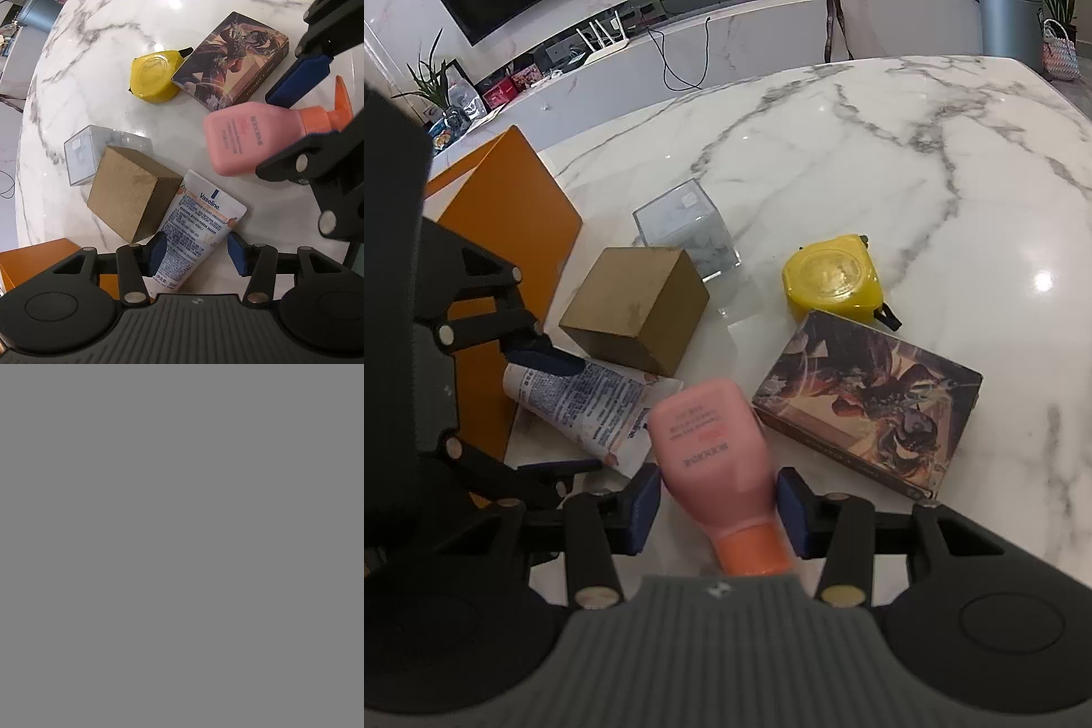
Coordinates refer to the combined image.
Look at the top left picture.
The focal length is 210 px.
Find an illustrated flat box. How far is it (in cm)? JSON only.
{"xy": [232, 59], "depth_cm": 13.1}
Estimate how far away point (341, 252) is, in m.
0.130
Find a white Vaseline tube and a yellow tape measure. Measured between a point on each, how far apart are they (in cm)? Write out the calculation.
White Vaseline tube: pixel (196, 226), depth ≈ 15.7 cm
Yellow tape measure: pixel (154, 77), depth ≈ 15.9 cm
Offset in the image plane ≈ 13.0 cm
Depth offset = 15.9 − 15.7 = 0.2 cm
Distance = √(offset in the image plane² + depth offset²) = √(13.0² + 0.2²) = 13.0 cm
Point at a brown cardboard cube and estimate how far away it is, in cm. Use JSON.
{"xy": [129, 193], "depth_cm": 14.4}
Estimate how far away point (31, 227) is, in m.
0.305
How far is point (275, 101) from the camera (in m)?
0.120
